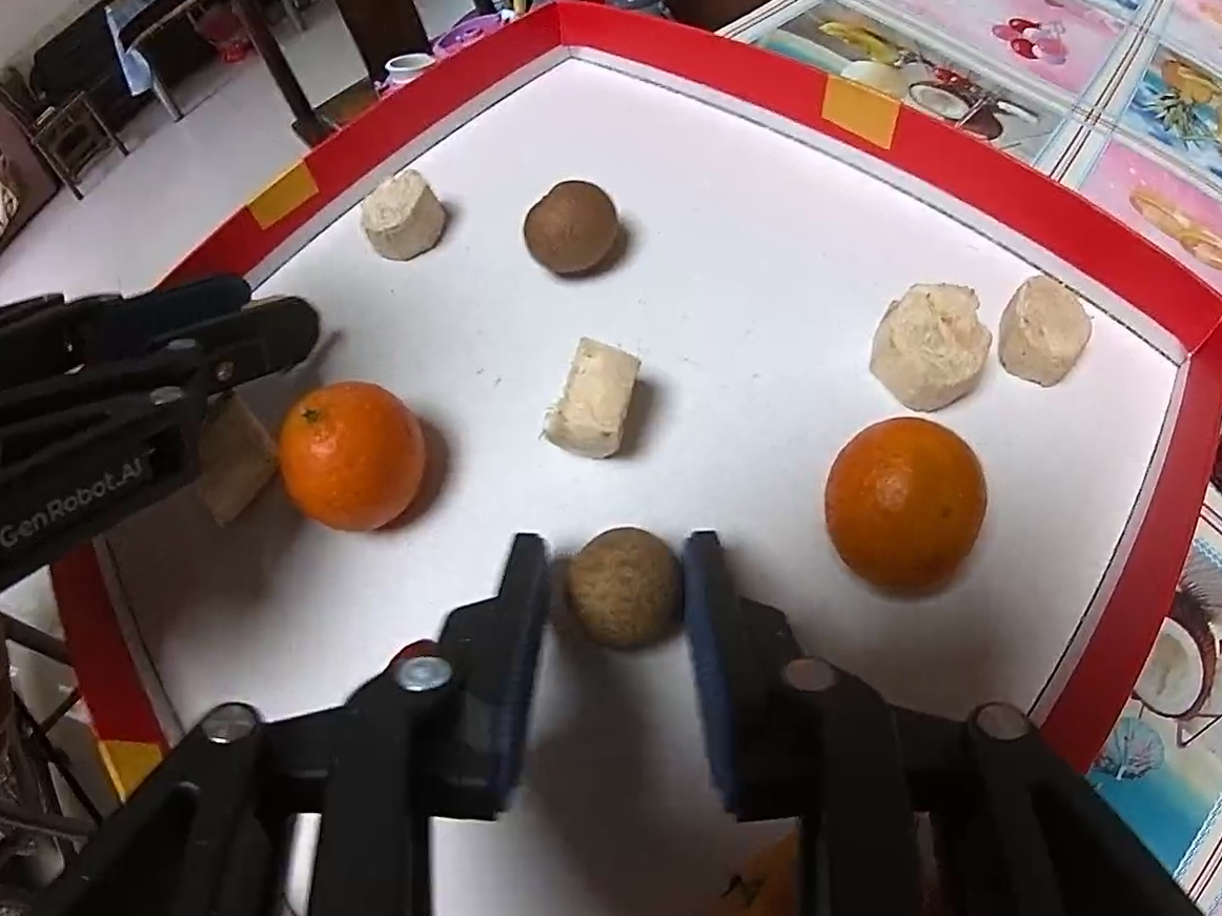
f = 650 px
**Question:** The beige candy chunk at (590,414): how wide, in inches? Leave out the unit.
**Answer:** 0.5

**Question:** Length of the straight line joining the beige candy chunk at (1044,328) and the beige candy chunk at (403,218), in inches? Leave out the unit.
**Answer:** 6.6

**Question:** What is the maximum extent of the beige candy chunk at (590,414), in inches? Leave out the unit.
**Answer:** 0.9

